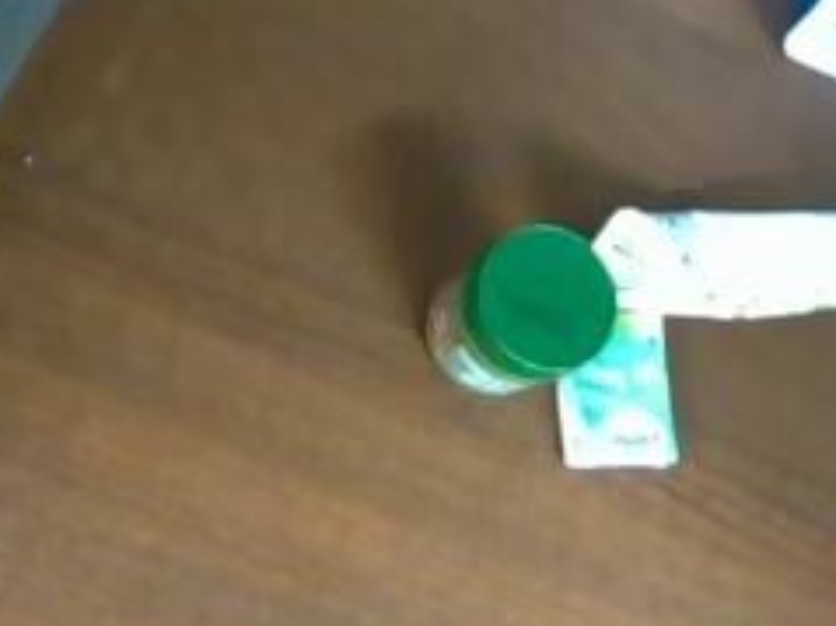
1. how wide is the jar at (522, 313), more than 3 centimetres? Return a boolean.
True
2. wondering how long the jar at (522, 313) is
Around 9.4 centimetres
